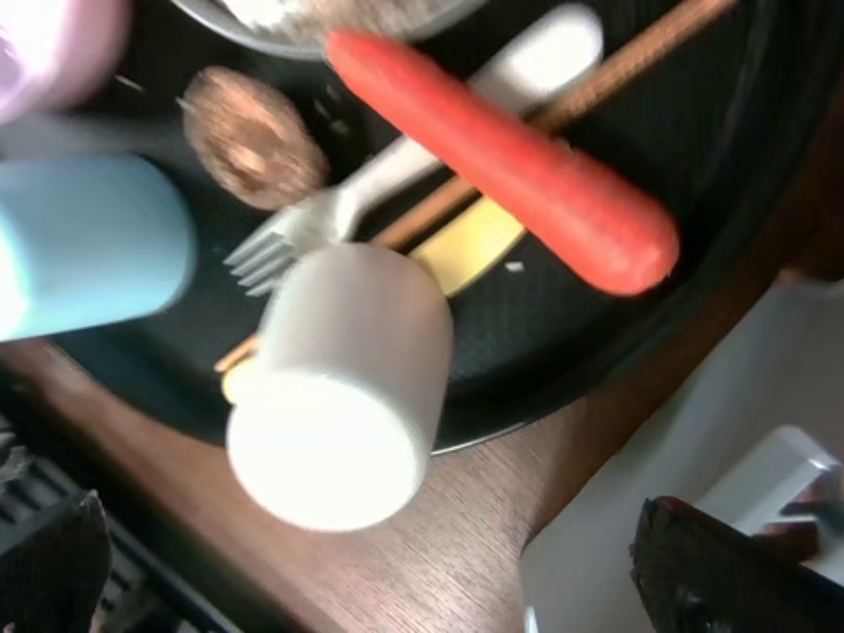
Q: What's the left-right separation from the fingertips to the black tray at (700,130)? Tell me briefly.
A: Should be 11.0 cm right.
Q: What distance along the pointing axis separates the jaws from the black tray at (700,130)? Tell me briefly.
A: Approx. 13.0 cm.
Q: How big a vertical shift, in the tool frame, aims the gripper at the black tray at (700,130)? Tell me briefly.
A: A correction of 4.8 cm up.
